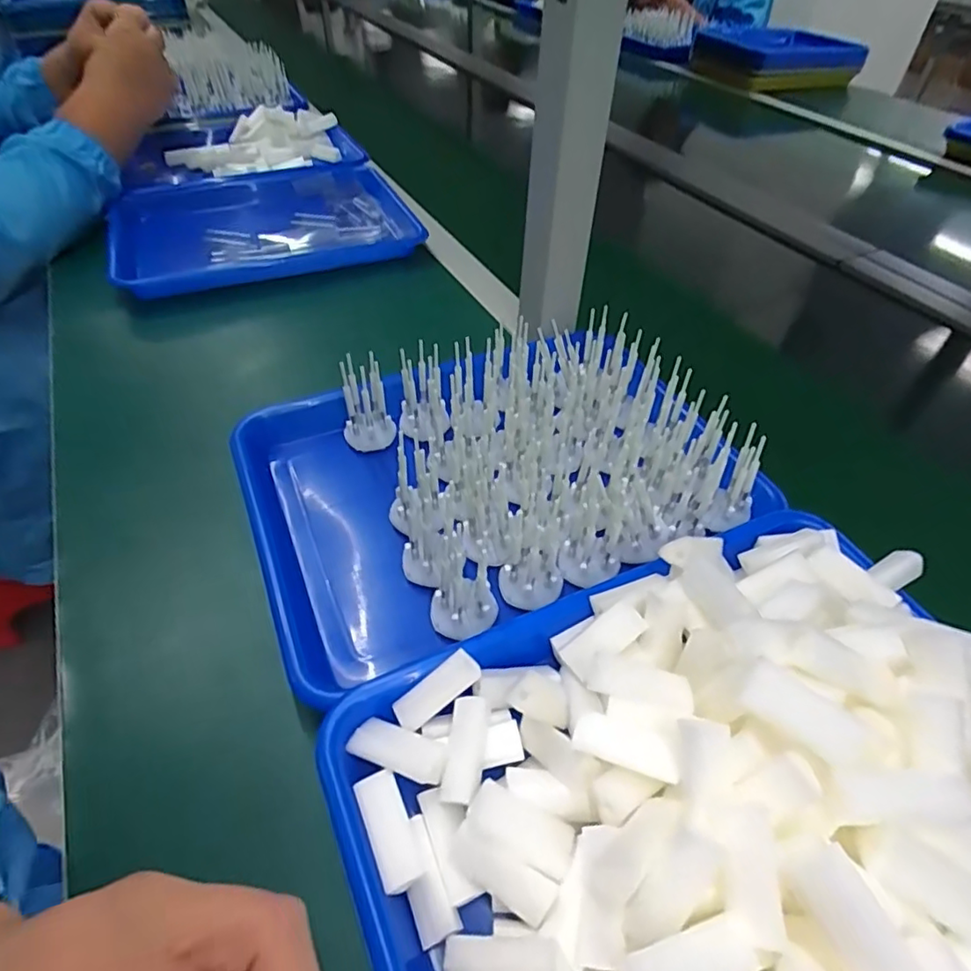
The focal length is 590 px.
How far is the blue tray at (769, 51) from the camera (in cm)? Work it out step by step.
Endpoints: (692, 47), (867, 54)
Physical size ≈ 40.0 cm
Size in the image = √((867 − 692)² + (54 − 47)²) = 175 px
Depth = focal length × physical size ÷ size in the image = 590 × 40.0 ÷ 175 = 134.9 cm
